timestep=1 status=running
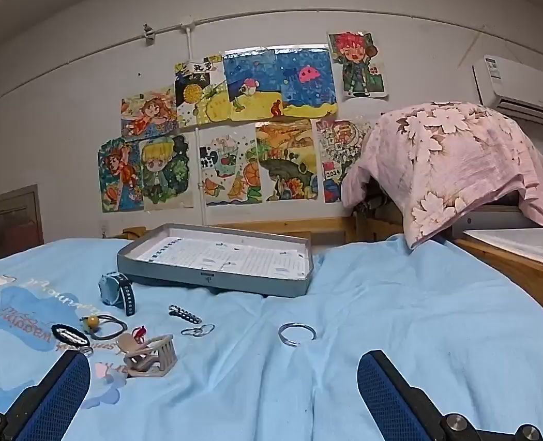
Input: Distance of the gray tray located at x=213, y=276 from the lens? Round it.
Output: About 51 cm
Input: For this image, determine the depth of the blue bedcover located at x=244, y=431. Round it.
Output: About 17 cm
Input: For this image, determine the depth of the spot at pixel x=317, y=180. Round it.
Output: About 142 cm
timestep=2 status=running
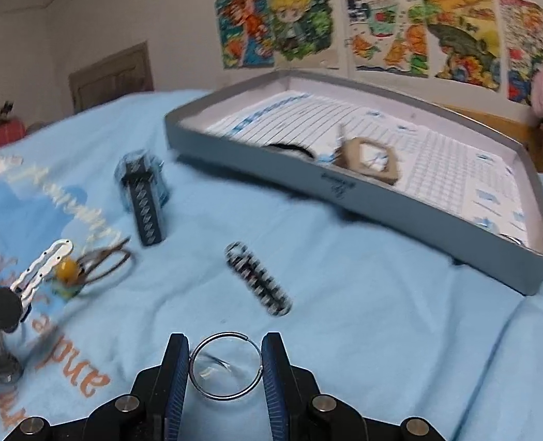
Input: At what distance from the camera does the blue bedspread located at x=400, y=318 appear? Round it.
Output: About 15 cm
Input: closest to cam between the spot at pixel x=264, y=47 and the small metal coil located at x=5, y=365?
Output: The small metal coil located at x=5, y=365
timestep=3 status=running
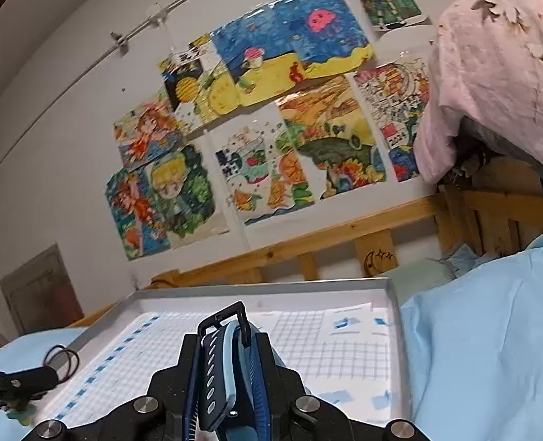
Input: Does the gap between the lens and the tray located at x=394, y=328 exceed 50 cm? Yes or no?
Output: No
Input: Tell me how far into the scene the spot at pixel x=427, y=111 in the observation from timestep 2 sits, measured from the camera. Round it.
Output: About 37 cm
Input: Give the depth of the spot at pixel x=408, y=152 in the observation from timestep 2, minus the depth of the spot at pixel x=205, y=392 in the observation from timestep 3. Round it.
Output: 22 cm
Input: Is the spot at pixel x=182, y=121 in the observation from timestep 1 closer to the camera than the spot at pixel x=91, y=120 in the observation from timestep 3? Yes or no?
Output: No
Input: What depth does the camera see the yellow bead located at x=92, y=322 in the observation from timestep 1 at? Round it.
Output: About 38 cm
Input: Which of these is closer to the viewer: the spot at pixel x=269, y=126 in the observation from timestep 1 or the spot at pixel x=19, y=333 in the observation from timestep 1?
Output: The spot at pixel x=19, y=333 in the observation from timestep 1
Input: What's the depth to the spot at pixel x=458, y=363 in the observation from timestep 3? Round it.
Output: About 18 cm
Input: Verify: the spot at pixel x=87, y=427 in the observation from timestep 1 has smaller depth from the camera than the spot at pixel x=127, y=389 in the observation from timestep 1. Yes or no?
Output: Yes
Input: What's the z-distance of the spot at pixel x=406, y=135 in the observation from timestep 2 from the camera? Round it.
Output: About 34 cm
